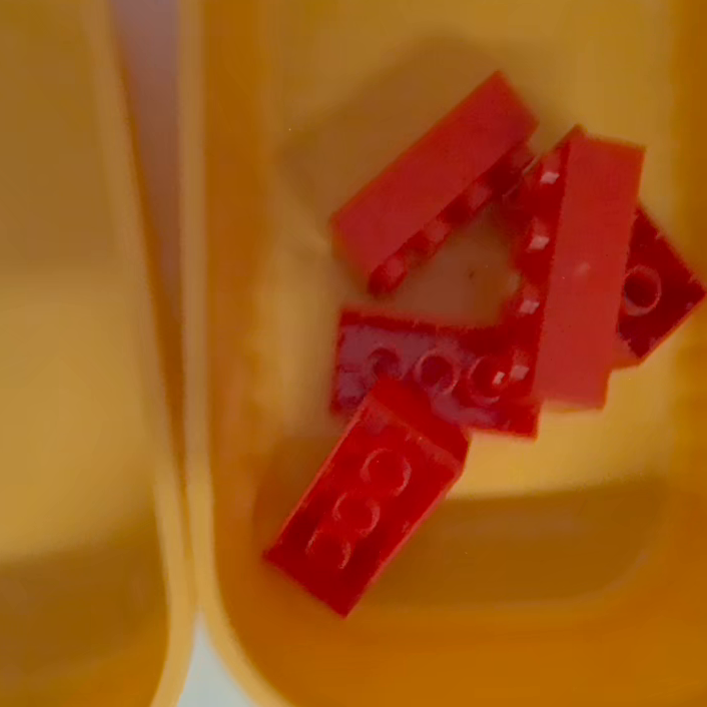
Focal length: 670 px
width (the red lego at (x=397, y=459)) (mm): 31
the red lego at (x=397, y=459) real-world length (mm): 64
